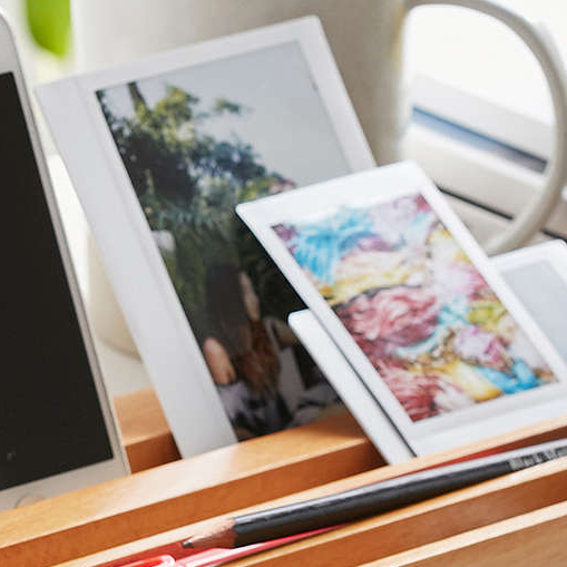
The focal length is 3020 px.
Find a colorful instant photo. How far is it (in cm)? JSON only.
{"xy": [192, 225], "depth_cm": 74.7}
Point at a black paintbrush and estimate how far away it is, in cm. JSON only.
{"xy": [403, 489], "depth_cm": 69.2}
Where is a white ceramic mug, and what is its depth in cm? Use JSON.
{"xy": [258, 1], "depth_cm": 76.6}
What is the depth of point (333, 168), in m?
0.771
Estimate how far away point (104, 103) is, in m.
0.745
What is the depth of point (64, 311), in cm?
71.3
